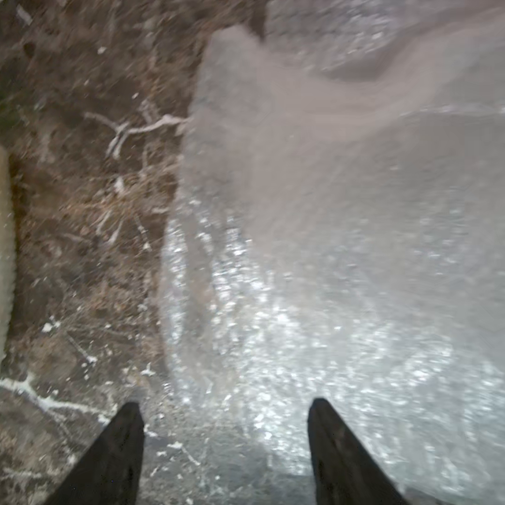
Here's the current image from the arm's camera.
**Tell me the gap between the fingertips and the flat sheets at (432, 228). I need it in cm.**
19.5

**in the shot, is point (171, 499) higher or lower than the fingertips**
lower

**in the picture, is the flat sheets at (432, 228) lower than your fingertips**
no

